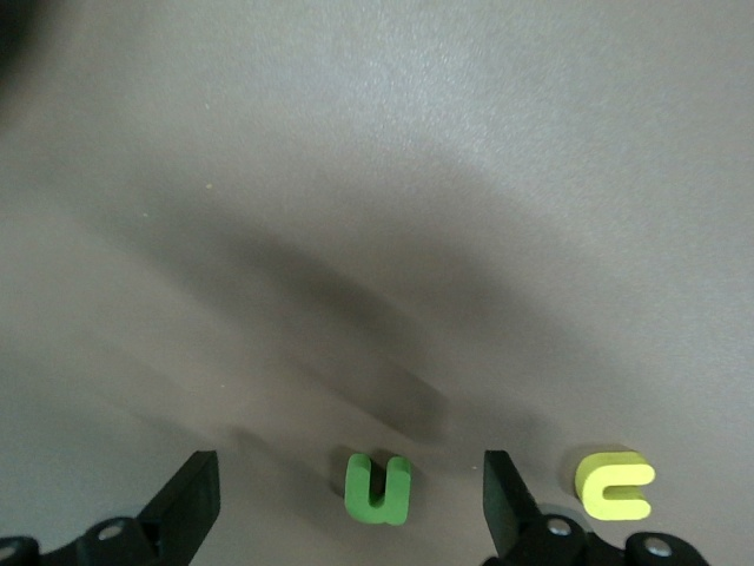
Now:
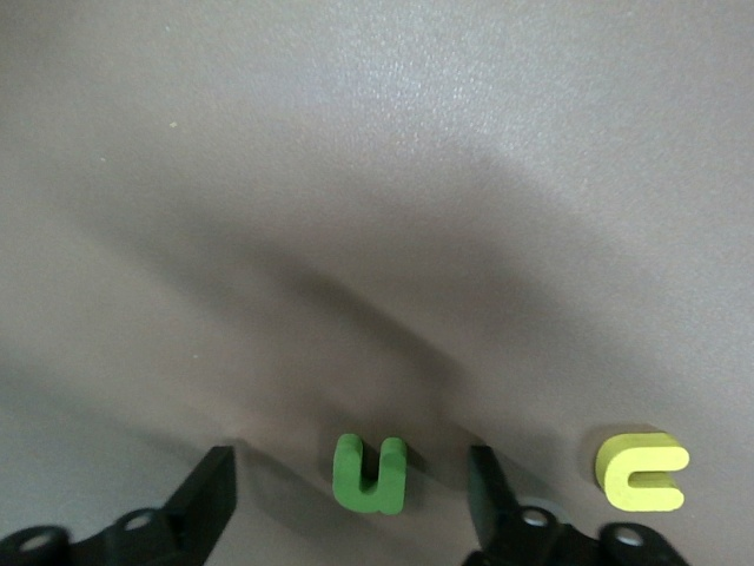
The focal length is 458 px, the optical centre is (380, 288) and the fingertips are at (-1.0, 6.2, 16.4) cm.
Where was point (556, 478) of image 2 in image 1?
[541, 490]
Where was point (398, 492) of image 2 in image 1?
[403, 505]
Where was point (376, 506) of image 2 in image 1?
[383, 518]
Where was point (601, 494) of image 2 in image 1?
[579, 505]
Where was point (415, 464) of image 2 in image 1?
[416, 478]
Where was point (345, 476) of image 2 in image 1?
[356, 491]
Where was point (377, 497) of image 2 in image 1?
[384, 509]
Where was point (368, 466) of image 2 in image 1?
[375, 482]
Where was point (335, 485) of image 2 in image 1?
[346, 497]
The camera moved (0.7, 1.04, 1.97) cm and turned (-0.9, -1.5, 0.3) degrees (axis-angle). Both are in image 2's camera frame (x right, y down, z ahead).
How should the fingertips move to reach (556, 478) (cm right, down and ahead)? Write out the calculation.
Same point in image 1: (541, 490)
Lens distortion: small
Corrected for the turn = (541, 490) rotated by (0.9, 1.5, -0.3) degrees = (554, 482)
Parallax in y = 482 − 478 = 4 px, too small to triangulate
Depth ≈ 14.7 cm
Right of the camera = (x − centre x) × depth / focal length = (556 − 380) × 14.7 / 458 = 5.6 cm
Down from the camera = (y − centre y) × depth / focal length = (478 − 288) × 14.7 / 458 = 6.1 cm
Offset = (right, down, depth) − fingertips = (5.6, 6.1, 14.7) − (-1.0, 6.2, 16.4) = (6.6, -0.1, -1.7) cm
Is that point where the fingertips would close? no
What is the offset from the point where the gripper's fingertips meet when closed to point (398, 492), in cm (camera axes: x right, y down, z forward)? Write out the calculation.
Same point in image 1: (403, 505)
Lens distortion: small
Corrected for the turn = (403, 505) rotated by (0.9, 1.5, -0.3) degrees = (416, 496)
Parallax in x = 416 − 398 = 18 px
Pixels from centre = 416 − 380 = 36 px
Depth = (focal length × move right − pixels from centre × move ahead) / parallax = (458 × 0.7 − 36 × 1.97) / 18 = (320.6 − 70.92) / 18 = 249.68 / 18 = 13.9 cm
Right of the camera = (x − centre x) × depth / focal length = (398 − 380) × 13.9 / 458 = 0.5 cm
Down from the camera = (y − centre y) × depth / focal length = (492 − 288) × 13.9 / 458 = 6.2 cm
Offset = (right, down, depth) − fingertips = (0.5, 6.2, 13.9) − (-1.0, 6.2, 16.4) = (1.5, 0.0, -2.5) cm
Is that point where the fingertips would close? maybe
